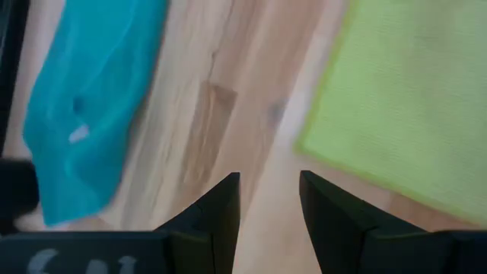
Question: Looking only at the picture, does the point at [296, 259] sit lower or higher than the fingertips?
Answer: Lower.

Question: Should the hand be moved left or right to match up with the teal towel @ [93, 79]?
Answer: Left.

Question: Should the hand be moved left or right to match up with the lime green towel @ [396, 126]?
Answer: Right.

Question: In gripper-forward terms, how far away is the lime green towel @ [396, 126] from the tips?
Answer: 5 centimetres.

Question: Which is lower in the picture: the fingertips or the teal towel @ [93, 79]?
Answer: The fingertips.

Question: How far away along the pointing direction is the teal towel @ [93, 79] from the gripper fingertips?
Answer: 18 centimetres.

